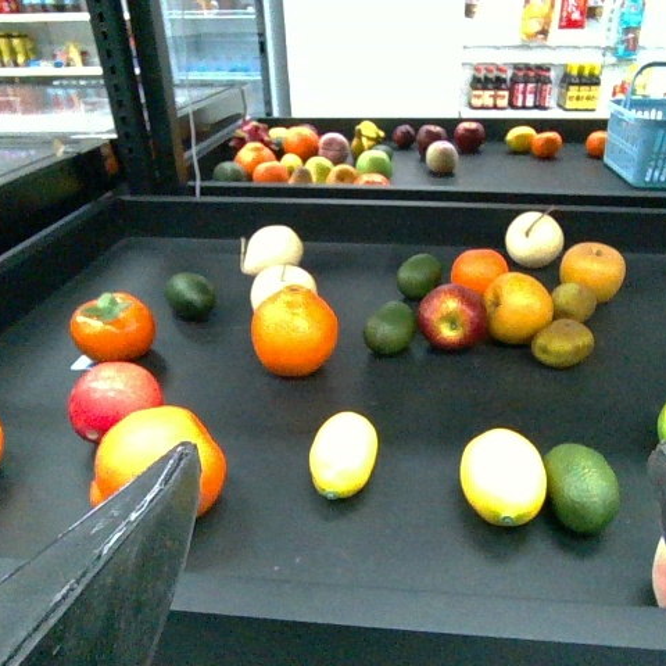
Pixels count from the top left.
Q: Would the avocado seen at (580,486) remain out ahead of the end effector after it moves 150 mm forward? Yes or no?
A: Yes.
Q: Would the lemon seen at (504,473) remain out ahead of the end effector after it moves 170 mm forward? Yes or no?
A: Yes.
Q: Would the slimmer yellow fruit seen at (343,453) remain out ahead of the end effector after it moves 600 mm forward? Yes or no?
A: No.
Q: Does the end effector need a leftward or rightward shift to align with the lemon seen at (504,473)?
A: Right.
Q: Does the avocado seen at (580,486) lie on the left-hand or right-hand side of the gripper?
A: Right.
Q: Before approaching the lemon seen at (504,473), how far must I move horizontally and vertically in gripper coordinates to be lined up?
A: Right 9 cm, then down 24 cm.
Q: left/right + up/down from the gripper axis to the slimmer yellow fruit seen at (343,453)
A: Left 4 cm, then down 25 cm.
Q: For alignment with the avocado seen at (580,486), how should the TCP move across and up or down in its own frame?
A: Right 16 cm, then down 25 cm.
